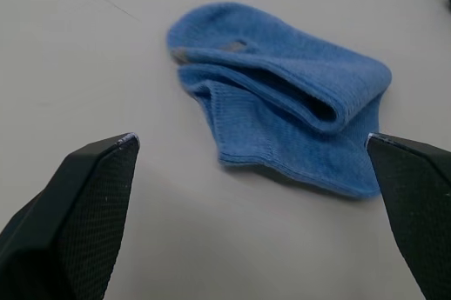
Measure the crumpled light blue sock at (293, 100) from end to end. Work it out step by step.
Physical size ~ 10.5 cm
Opposite edges: (177, 71), (378, 122)
Apparent size = sqrt((378 - 177)**2 + (122 - 71)**2) = 207 px
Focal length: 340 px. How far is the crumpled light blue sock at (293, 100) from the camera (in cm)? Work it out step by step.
Depth = focal length * physical size / apparent size = 340 * 10.5 / 207 = 17.2 cm
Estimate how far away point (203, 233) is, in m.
0.115
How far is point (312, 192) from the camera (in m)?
0.143
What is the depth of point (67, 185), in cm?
6.5
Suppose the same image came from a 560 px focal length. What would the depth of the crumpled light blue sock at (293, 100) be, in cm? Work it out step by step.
Depth = focal length * physical size / apparent size = 560 * 10.5 / 207 = 28.4 cm
